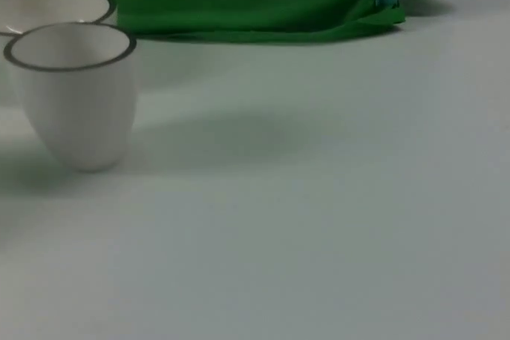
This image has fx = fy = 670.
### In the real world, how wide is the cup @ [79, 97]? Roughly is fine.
Just about 69 mm.

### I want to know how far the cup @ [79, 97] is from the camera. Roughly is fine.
That's 389 mm.

